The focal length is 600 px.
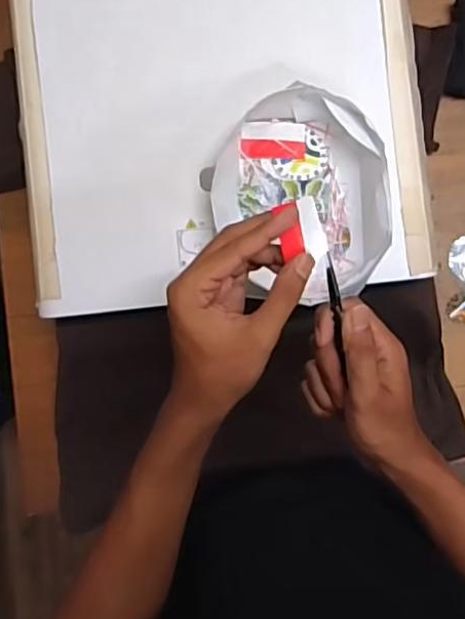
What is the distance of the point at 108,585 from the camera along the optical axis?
1.373ft

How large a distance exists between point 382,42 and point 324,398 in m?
0.367

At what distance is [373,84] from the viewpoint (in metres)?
0.583

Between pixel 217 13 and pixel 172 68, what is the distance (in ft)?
0.239

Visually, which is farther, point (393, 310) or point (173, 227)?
point (393, 310)

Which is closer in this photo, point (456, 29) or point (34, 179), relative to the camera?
point (34, 179)

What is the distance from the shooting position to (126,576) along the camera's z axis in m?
0.422

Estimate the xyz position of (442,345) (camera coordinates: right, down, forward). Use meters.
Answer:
(0.261, 0.045, 0.735)

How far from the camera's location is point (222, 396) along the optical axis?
40.2 centimetres

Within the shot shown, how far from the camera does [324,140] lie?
57.7cm

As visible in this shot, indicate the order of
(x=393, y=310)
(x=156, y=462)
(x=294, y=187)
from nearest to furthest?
(x=156, y=462)
(x=294, y=187)
(x=393, y=310)

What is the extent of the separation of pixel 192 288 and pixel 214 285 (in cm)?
1.5

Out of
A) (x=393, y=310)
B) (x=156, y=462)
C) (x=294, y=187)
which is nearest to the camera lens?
(x=156, y=462)

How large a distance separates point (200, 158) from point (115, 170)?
0.284 ft

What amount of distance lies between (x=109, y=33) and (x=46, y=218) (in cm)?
19.8

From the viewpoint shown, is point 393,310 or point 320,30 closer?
point 320,30

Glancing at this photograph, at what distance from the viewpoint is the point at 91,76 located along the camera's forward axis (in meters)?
0.595

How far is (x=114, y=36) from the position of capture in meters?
0.592

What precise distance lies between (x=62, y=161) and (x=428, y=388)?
500 millimetres

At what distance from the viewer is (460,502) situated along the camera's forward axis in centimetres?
42.7

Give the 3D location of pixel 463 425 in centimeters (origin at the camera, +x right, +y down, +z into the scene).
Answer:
(28.5, 14.3, 73.5)

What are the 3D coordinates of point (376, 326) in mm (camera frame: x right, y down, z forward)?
(103, 12, 426)

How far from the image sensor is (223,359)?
39.4 centimetres
